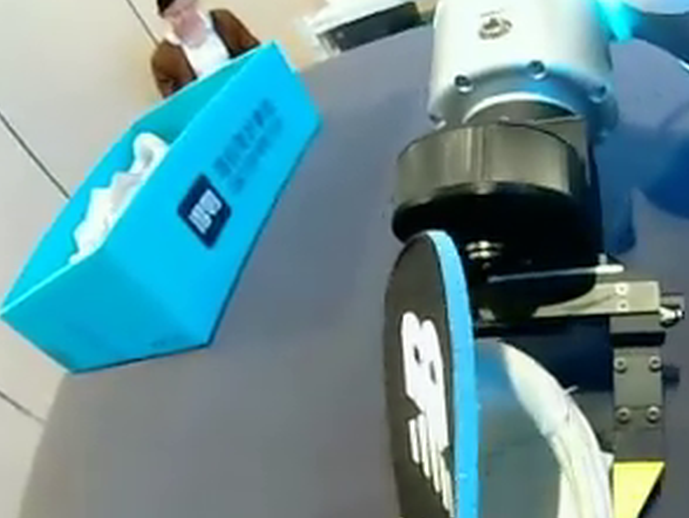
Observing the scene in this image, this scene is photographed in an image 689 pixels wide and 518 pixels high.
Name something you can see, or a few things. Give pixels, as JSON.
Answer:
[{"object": "insole", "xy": [432, 441]}]

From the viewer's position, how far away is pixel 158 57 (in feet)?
6.588

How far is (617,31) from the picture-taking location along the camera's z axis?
23.6 centimetres

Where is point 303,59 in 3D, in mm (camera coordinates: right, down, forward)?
(-275, -1063, 2510)

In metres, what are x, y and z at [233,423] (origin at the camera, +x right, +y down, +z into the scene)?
(-0.089, 0.118, 0.359)

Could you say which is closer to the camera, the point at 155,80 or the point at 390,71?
the point at 390,71

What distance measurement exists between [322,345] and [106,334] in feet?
0.851

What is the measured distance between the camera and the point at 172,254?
42.4 centimetres

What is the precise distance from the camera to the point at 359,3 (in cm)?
156.6

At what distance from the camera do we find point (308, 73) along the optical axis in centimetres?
91.2

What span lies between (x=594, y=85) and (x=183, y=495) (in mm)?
375

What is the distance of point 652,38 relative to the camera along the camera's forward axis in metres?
0.223

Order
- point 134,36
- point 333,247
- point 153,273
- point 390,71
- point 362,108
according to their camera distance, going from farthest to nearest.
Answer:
point 134,36 → point 390,71 → point 362,108 → point 333,247 → point 153,273

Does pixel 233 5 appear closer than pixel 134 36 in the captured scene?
No

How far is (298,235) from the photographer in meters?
0.488

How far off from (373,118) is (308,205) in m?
0.158

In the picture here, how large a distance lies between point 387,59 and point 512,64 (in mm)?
605

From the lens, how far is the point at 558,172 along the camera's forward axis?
14.9 cm
